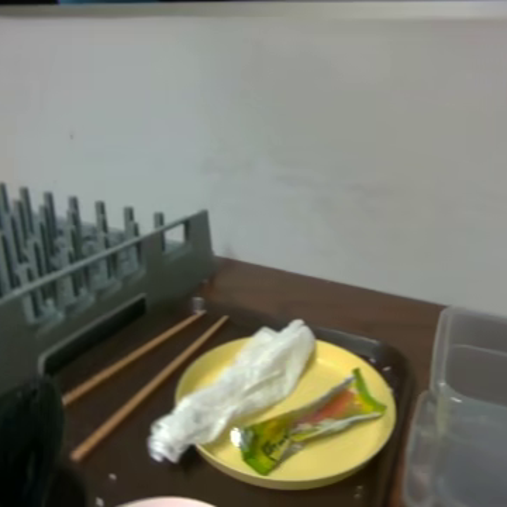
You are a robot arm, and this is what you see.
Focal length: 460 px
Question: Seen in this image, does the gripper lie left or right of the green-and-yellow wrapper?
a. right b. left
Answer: a

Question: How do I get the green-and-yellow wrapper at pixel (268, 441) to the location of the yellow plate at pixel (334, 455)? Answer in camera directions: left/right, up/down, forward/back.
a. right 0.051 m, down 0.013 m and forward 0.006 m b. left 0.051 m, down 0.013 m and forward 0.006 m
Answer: a

